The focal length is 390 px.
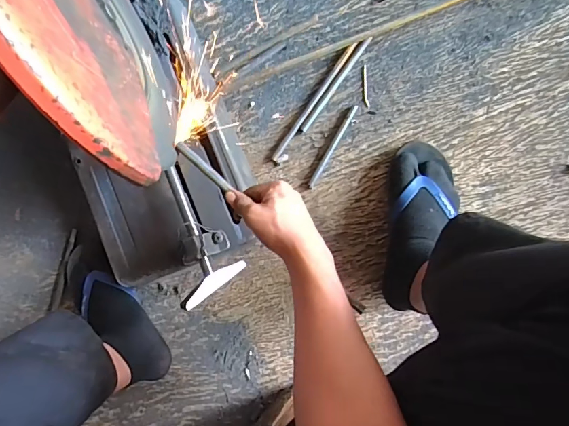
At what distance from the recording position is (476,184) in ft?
2.046

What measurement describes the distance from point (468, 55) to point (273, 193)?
0.435 meters

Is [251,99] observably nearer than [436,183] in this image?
No

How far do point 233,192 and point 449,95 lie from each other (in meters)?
0.407

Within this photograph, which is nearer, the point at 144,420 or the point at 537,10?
the point at 537,10

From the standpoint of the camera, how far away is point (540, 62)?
611 mm

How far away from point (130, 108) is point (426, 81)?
0.492 meters

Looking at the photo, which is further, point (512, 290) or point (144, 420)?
point (144, 420)

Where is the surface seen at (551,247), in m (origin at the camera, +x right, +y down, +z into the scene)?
(0.197, 0.025, 0.285)

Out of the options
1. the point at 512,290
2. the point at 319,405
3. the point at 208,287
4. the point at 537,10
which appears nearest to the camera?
the point at 512,290

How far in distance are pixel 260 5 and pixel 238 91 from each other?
0.154m

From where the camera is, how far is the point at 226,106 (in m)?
0.669

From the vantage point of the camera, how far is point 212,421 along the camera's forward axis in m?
0.671

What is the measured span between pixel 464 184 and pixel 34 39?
1.940ft

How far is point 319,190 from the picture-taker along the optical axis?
0.656 metres

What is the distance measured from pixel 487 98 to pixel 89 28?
574 mm

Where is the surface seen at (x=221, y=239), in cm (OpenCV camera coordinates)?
(-9.6, 4.1, 59.5)

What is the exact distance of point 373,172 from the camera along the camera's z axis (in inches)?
25.39

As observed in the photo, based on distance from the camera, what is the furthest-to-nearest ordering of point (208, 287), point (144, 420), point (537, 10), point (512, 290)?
1. point (144, 420)
2. point (537, 10)
3. point (208, 287)
4. point (512, 290)

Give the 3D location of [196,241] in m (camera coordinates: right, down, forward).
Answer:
(-0.125, 0.040, 0.551)

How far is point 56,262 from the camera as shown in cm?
70.5

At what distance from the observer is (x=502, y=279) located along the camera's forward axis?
29.2cm

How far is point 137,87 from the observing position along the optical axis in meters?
0.351
